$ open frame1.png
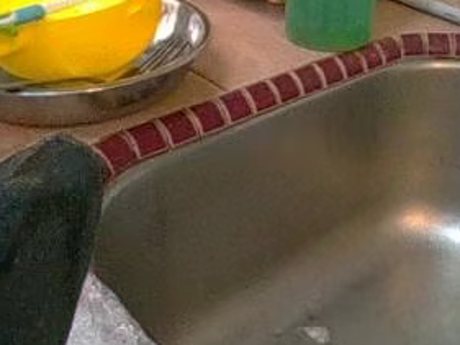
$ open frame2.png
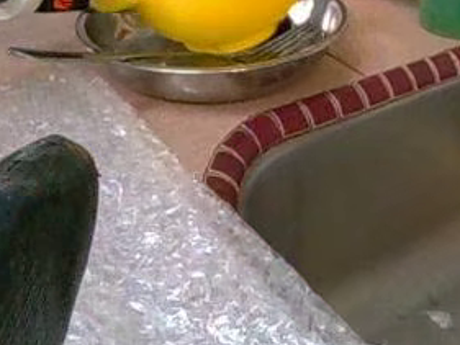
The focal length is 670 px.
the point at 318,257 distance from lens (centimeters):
40.3
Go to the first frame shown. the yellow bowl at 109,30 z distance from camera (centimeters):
33.4
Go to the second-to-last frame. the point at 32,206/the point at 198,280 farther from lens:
point at 198,280
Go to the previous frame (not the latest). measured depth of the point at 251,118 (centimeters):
37.8
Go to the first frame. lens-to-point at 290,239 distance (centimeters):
43.7
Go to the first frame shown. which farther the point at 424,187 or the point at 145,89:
point at 424,187
